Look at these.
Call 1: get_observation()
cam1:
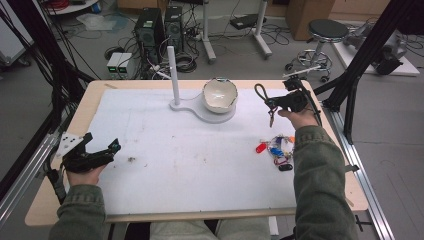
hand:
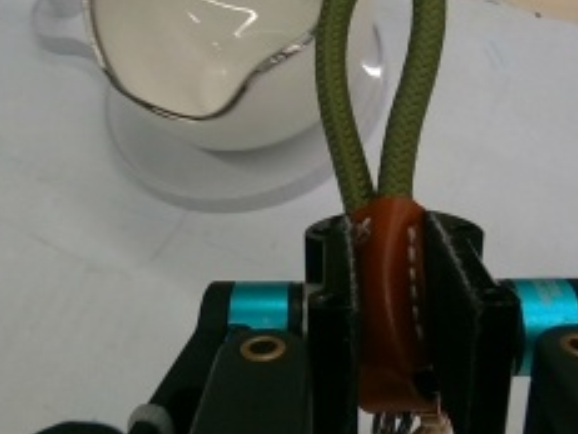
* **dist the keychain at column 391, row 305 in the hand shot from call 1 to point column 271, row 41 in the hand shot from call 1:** 24.9 cm.
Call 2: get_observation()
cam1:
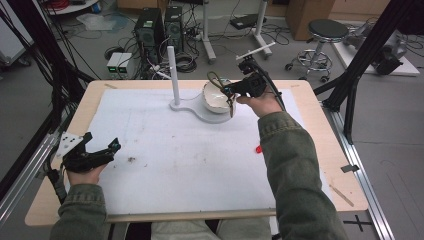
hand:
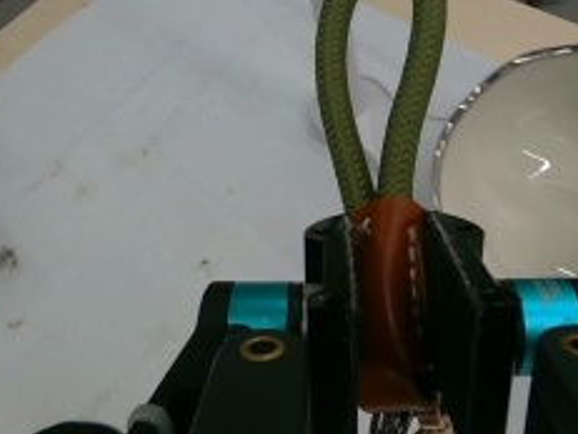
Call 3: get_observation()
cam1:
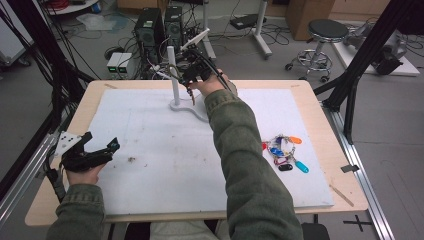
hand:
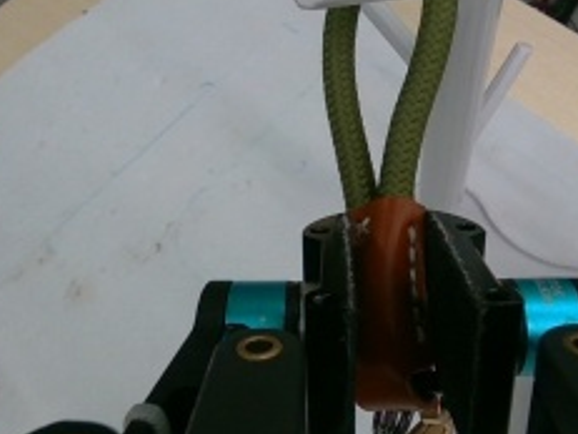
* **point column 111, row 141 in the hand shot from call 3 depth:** 37.0 cm.
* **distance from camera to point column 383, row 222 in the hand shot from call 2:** 10.3 cm.
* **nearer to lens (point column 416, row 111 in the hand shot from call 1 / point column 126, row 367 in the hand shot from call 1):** Point column 416, row 111 in the hand shot from call 1.
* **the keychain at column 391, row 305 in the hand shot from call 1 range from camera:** 9.4 cm.
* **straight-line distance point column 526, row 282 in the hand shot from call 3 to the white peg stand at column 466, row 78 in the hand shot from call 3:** 9.0 cm.
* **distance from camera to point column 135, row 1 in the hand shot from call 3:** 41.7 cm.
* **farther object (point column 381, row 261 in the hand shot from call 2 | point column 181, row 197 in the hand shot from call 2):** Point column 181, row 197 in the hand shot from call 2.
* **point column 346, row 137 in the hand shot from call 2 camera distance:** 12.0 cm.
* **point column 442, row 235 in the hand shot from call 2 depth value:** 9.3 cm.
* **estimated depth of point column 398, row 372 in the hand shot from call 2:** 9.2 cm.
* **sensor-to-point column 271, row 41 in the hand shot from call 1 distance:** 31.4 cm.
